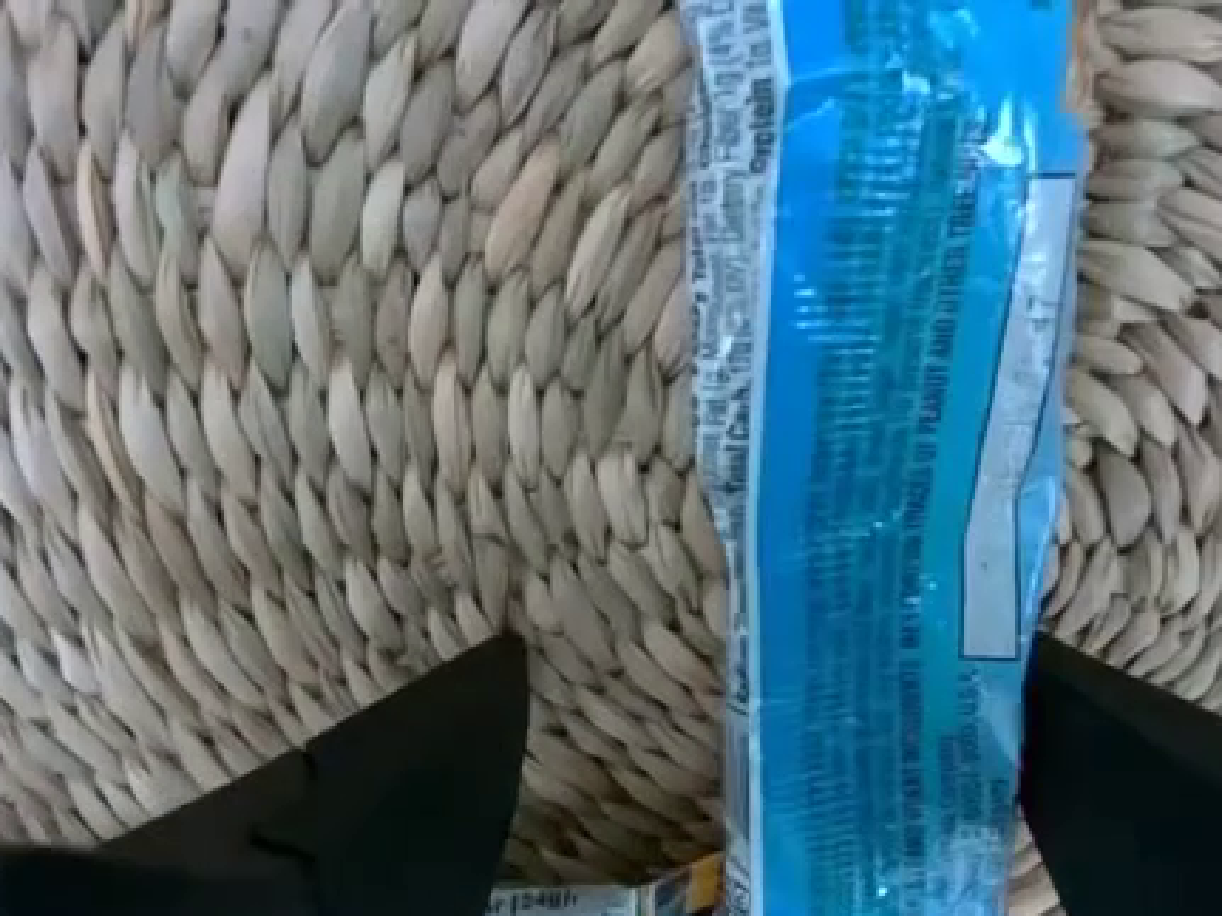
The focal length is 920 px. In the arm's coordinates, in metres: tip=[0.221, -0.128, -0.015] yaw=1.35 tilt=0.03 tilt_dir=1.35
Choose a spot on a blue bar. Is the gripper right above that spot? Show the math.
Blue bar: pixel (764, 707)
Spot straight below the gripper: (772, 680)
Error right in the picture: about -0.003 m
Error up in the picture: about 0.009 m (measured in the arm's xy plane; from this camera angle, the point appears below the landing spot)
Picture right, in the arm's axes = (cos(yaw), sin(yaw)) = (cos(1.35), sin(1.35)) = (0.219, 0.976)
Picture up, in the arm's axes = (-sin(yaw), cos(yaw)) = (-0.976, 0.219)
Move = error right * picture right + error up * picture up = -0.003 * (0.219, 0.976) + 0.009 * (-0.976, 0.219) = (-0.009, -0.001) m
Goal = tip + move = (0.221, -0.128) + (-0.009, -0.001) = (0.212, -0.129) m
Length of the move = sqrt((-0.009)^2 + (-0.001)^2) = 0.009 m
Lined up (within 0.02 m)? 0.009 < 0.02, so yes
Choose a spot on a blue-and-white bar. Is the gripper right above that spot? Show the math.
Blue-and-white bar: pixel (877, 338)
Spot straight below the gripper: (772, 680)
Error right in the picture: about 0.006 m
Error up in the picture: about 0.042 m
Picture right, in the arm's axes = (cos(yaw), sin(yaw)) = (cos(1.35), sin(1.35)) = (0.219, 0.976)
Picture up, in the arm's axes = (-sin(yaw), cos(yaw)) = (-0.976, 0.219)
Move = error right * picture right + error up * picture up = 0.006 * (0.219, 0.976) + 0.042 * (-0.976, 0.219) = (-0.040, 0.015) m
Goal = tip + move = (0.221, -0.128) + (-0.040, 0.015) = (0.181, -0.113) m
Length of the move = sqrt((-0.040)^2 + 0.015^2) = 0.043 m
Lined up (within 0.02 m)? 0.043 >= 0.02, so no
